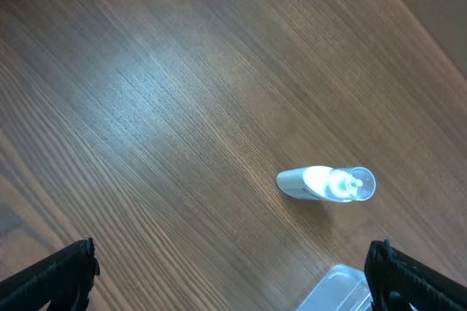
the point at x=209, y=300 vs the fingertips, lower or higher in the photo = lower
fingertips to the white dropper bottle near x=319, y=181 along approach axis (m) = 0.17
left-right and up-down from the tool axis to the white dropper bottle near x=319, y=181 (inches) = right: 3 / down: 3
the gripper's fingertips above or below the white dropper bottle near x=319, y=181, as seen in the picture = below
